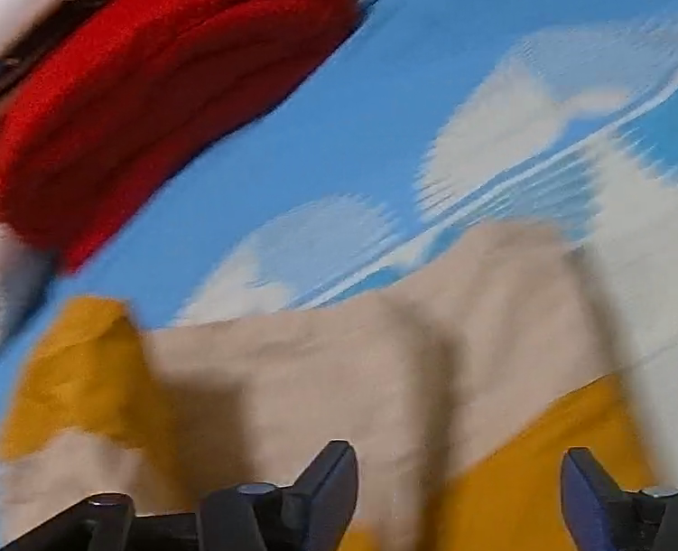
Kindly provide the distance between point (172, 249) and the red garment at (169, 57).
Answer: about 0.236 meters
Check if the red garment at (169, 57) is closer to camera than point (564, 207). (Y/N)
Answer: N
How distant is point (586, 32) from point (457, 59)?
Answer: about 0.144 meters
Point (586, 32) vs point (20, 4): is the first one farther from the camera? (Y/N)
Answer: N
